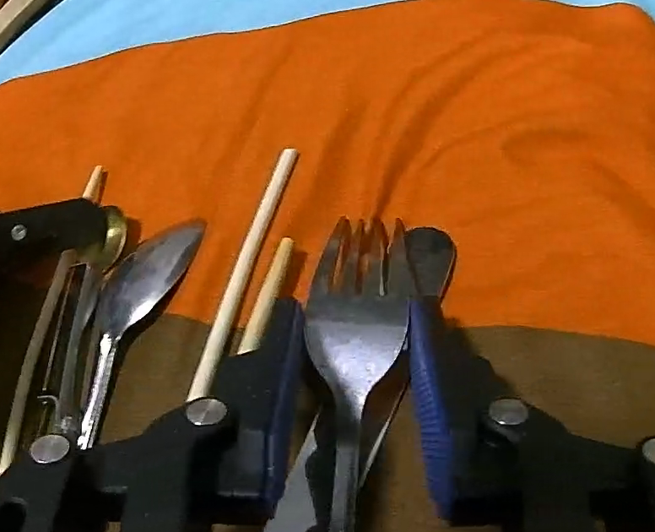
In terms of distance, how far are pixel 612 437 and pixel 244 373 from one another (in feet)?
0.273

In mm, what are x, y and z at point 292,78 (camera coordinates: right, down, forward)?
(-15, -77, 205)

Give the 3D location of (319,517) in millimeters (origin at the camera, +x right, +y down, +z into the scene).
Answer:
(-2, 58, 110)

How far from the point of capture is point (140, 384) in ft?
0.480

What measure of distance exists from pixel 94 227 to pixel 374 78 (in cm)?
11.9

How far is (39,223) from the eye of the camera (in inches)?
6.10

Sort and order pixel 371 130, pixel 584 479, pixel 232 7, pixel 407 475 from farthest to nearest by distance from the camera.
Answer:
pixel 232 7 → pixel 371 130 → pixel 407 475 → pixel 584 479

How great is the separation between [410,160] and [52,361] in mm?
138

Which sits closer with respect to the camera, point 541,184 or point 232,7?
point 541,184

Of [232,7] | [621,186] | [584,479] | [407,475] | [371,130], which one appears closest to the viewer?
[584,479]

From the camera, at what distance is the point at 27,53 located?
33.6cm

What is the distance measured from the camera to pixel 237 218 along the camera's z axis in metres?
0.173

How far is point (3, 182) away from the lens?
24.9 centimetres

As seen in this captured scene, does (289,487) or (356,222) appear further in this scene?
(356,222)

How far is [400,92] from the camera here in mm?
181

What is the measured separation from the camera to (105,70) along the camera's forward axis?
0.268m

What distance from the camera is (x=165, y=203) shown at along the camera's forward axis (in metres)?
0.191

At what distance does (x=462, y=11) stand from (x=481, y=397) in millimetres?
170

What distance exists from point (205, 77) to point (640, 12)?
0.661 ft

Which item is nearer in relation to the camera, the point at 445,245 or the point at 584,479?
the point at 584,479

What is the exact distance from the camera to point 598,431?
10.4cm

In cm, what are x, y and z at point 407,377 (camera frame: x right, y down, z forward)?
(1.9, 2.8, 12.5)

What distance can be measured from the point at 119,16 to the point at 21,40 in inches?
6.23
